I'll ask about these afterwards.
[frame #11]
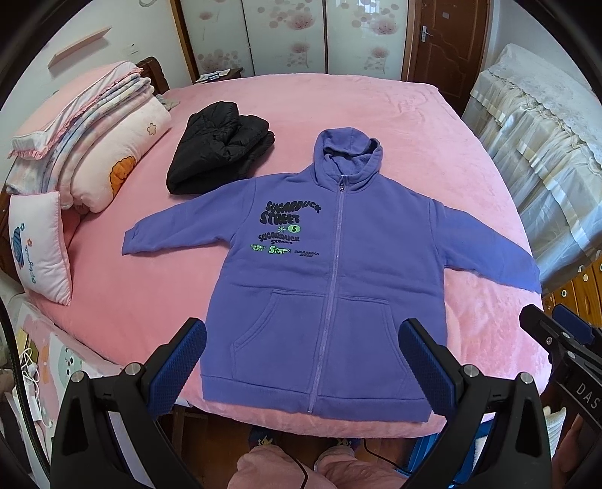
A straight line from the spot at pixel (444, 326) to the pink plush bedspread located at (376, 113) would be eighty-seven centimetres long.
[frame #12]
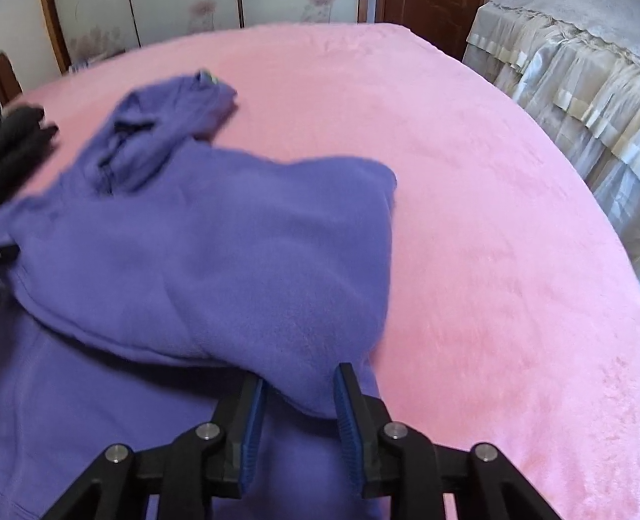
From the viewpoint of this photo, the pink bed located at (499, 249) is twenty-two centimetres away.
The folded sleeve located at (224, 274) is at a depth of fourteen centimetres.
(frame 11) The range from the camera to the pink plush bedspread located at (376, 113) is eighty-two centimetres.
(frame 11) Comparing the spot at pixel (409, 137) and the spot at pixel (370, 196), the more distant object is the spot at pixel (409, 137).
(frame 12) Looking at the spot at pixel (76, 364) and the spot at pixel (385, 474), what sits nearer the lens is the spot at pixel (385, 474).
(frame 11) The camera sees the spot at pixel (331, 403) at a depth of thirty-three centimetres.
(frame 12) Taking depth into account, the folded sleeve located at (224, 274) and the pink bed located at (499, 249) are twenty-one centimetres apart.
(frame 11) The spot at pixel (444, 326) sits thirty-eight centimetres from the camera.
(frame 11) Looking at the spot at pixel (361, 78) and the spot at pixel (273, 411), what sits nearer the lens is the spot at pixel (273, 411).
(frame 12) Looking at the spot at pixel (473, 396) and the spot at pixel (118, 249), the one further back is the spot at pixel (118, 249).
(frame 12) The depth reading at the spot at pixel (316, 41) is seventy centimetres.
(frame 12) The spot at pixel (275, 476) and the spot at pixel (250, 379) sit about seven centimetres from each other.
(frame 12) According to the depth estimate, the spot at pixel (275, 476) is twelve centimetres from the camera.
